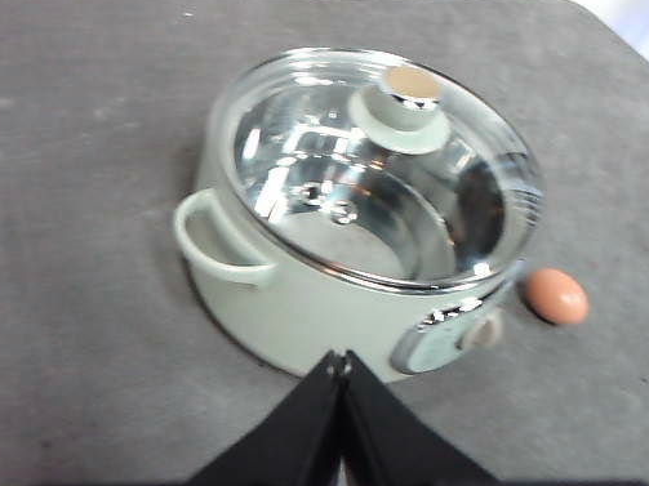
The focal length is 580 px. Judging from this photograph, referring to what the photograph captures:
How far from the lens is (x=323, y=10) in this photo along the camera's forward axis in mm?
811

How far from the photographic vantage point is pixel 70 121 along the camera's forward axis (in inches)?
21.76

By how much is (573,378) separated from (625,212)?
10.71 inches

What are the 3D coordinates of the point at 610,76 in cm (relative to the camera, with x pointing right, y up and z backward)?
(44.5, 25.9, -90.8)

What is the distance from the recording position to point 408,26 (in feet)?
2.78

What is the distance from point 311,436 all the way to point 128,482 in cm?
32.0

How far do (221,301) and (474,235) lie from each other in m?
0.21

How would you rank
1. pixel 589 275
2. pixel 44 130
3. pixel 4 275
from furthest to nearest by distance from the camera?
1. pixel 589 275
2. pixel 44 130
3. pixel 4 275

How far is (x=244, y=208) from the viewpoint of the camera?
13.66 inches

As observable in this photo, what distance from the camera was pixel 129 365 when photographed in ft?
1.36

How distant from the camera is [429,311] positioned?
0.35m

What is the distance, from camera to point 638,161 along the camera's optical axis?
76.2 cm

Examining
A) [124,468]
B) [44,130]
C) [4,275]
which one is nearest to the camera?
[124,468]

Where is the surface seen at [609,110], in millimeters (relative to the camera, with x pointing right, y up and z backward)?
(408, 190, -836)

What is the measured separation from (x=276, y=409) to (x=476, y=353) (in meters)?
0.42

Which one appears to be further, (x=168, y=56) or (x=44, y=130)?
(x=168, y=56)

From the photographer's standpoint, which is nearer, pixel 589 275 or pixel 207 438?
pixel 207 438

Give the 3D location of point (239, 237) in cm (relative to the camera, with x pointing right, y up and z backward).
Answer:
(-5.1, 0.3, -35.3)

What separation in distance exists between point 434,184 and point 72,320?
0.994ft

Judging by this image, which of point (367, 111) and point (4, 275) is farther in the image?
point (4, 275)

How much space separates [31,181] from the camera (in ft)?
1.63

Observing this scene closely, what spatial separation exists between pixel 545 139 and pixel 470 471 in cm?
72.8

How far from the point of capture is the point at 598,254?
2.042 ft
